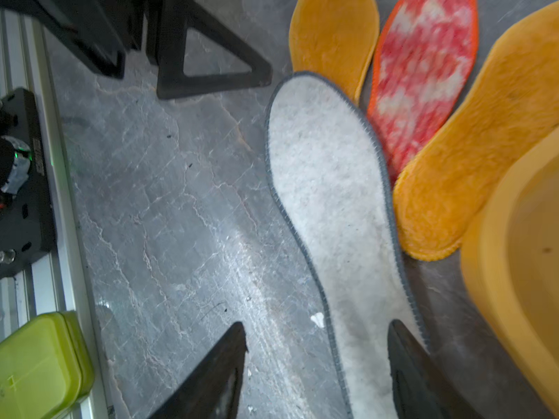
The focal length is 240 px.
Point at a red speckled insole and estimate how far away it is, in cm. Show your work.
Location: (427, 45)
Edges: (372, 84), (458, 94)
Apparent size = √((458 − 372)² + (94 − 84)²) = 87 px
Actual size ≈ 6.4 cm
Distance = focal length × actual size ÷ apparent size = 240 × 6.4 ÷ 87 = 17.7 cm
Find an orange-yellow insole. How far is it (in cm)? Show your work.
Location: (334, 31)
Edges: (289, 29), (372, 54)
Apparent size = √((372 − 289)² + (54 − 29)²) = 87 px
Actual size ≈ 7.9 cm
Distance = focal length × actual size ÷ apparent size = 240 × 7.9 ÷ 87 = 21.8 cm
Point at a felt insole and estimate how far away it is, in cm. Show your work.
Location: (327, 171)
Edges: (305, 256), (395, 232)
Apparent size = √((395 − 305)² + (256 − 232)²) = 93 px
Actual size ≈ 6.2 cm
Distance = focal length × actual size ÷ apparent size = 240 × 6.2 ÷ 93 = 16.0 cm
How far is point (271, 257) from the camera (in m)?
0.18
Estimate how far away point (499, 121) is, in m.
0.17
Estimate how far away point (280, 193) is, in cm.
17.6
